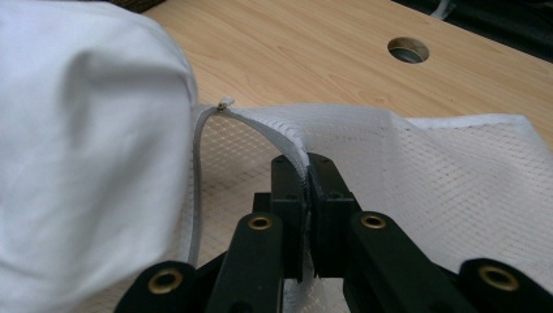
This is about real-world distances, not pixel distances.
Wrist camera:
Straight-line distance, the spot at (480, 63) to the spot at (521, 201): 187 millimetres.
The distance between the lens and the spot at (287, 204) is 78 millimetres.
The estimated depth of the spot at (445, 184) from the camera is 235 millimetres.
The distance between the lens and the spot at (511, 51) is 343 millimetres.
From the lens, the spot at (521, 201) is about 226 millimetres away.
